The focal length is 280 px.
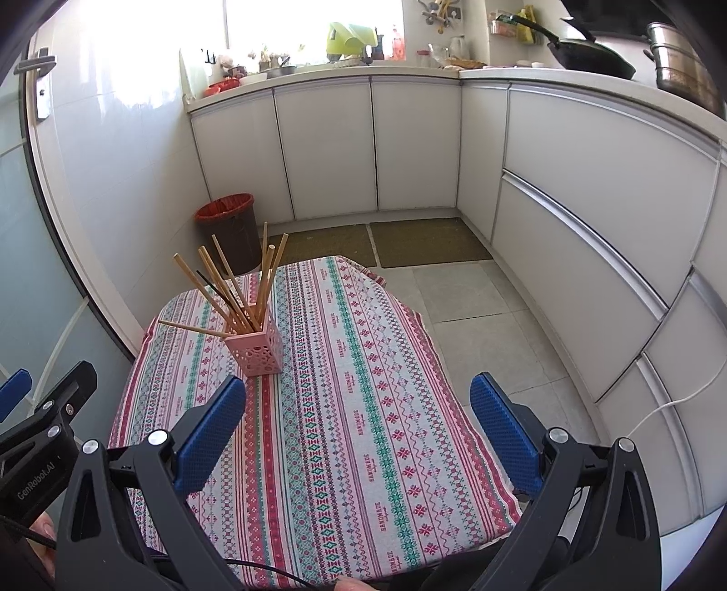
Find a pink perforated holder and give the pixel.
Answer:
(256, 353)

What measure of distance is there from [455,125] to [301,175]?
739 millimetres

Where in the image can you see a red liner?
[226,206]

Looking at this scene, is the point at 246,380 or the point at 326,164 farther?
the point at 326,164

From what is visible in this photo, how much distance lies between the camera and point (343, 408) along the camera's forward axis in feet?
1.30

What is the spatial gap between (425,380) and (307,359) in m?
0.20

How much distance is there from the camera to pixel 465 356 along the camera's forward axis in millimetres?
756

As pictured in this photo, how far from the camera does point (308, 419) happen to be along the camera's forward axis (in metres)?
0.38

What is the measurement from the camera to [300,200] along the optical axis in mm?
1242

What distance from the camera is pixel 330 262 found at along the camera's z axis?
0.67 meters

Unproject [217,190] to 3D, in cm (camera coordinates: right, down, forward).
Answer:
(-67.1, -52.4, 114.3)

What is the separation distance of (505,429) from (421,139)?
4.203ft

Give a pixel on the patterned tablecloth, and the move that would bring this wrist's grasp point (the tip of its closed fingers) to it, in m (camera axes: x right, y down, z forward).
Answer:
[346, 409], offset (-0.020, 0.127, 0.266)

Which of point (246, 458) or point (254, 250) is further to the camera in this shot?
point (254, 250)

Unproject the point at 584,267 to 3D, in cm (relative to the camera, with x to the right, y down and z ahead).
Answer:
(55.5, -8.0, 52.0)

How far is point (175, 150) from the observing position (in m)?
0.82

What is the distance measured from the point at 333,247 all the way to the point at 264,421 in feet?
3.17

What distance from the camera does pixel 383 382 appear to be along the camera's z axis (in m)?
0.43

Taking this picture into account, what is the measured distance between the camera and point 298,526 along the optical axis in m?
0.26

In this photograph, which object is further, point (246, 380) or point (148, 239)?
point (148, 239)
